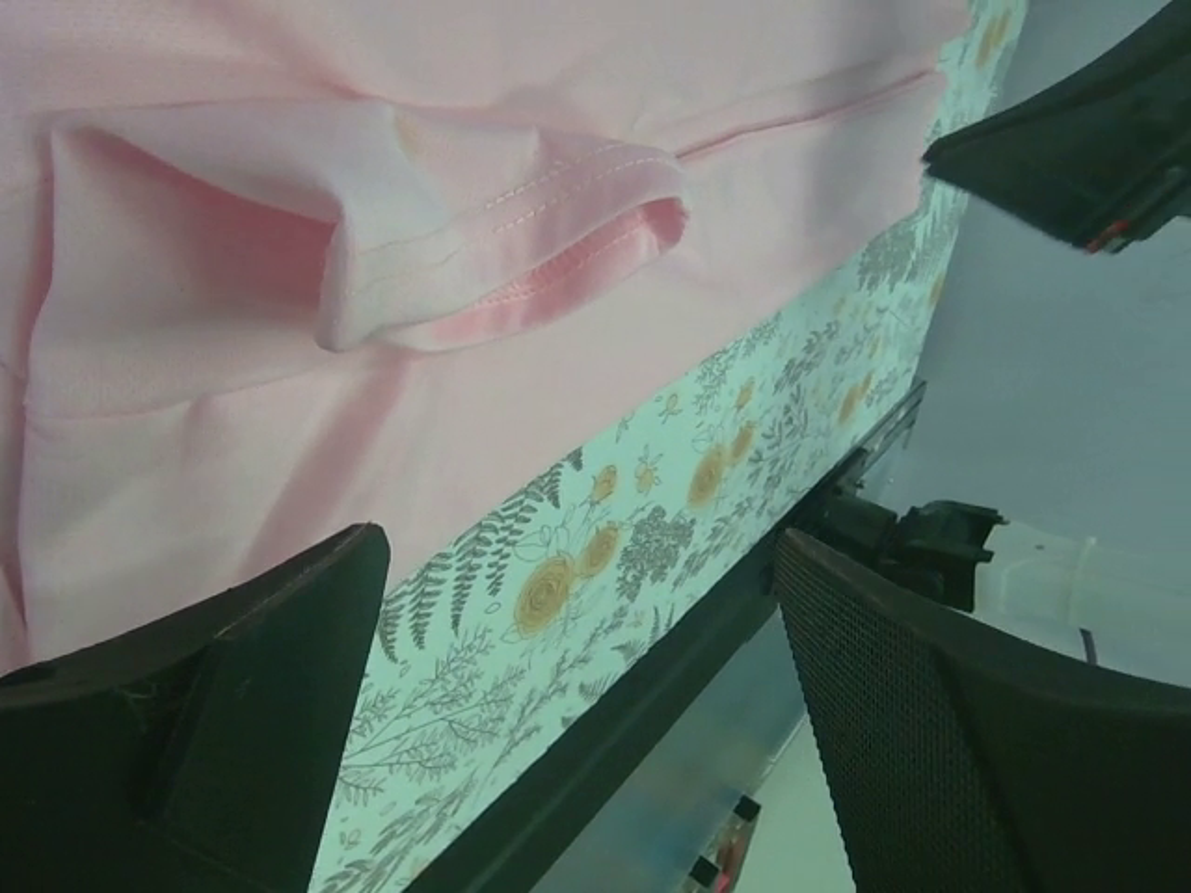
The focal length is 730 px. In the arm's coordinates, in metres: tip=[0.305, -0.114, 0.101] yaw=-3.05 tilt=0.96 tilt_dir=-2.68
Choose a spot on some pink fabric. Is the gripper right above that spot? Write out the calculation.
Pink fabric: pixel (237, 399)
Going straight down, the gripper lands at: (313, 411)
Offset right in the image ≈ -0.019 m
Offset up in the image ≈ 0.012 m
Image right, in the arm's axes = (cos(yaw), sin(yaw)) = (cos(-3.05), sin(-3.05)) = (-0.996, -0.091)
Image up, in the arm's axes = (-sin(yaw), cos(yaw)) = (0.091, -0.996)
Move = offset right × image right + offset up × image up = -0.019 × (-0.996, -0.091) + 0.012 × (0.091, -0.996) = (0.020, -0.010) m
Target = tip + move = (0.305, -0.114) + (0.020, -0.010) = (0.325, -0.124) m
Length of the move = √(0.020² + (-0.010)²) = 0.022 m
Lined up (within 0.02 m)? 0.022 ≥ 0.02, so no
